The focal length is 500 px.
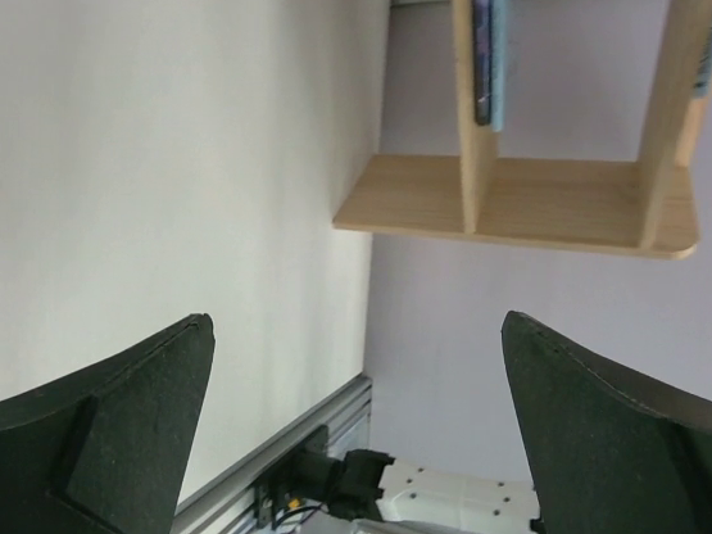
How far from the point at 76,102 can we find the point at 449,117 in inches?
26.98

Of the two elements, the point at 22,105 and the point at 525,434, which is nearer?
the point at 525,434

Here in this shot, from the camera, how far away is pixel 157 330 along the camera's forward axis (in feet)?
1.475

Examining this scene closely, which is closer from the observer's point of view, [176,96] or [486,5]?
[176,96]

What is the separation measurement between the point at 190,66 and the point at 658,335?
0.805 metres

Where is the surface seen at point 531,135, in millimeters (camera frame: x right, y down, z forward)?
(312, -233, 885)

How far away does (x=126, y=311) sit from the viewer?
1.358ft

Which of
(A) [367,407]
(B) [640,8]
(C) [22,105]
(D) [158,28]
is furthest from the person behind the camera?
(A) [367,407]

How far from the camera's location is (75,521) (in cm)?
7.9

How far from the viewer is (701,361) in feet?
2.648

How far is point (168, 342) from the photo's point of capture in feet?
0.385

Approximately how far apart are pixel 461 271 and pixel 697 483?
0.875 meters

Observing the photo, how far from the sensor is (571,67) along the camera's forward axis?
847 millimetres

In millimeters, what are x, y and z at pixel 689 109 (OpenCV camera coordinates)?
(329, -155, 489)

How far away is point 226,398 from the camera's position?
1.847ft

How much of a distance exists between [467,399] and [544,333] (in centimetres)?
88.3

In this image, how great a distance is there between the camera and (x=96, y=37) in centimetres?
35.7

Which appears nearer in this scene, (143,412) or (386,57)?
(143,412)

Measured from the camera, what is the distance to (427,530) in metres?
0.953

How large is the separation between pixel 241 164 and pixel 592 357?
0.484 metres

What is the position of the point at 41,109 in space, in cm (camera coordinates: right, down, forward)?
(-20.9, -10.4, 32.7)

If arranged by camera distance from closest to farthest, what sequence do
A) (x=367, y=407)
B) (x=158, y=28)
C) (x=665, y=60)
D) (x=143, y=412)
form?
(x=143, y=412) → (x=158, y=28) → (x=665, y=60) → (x=367, y=407)

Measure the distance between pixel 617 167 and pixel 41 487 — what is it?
0.804 m
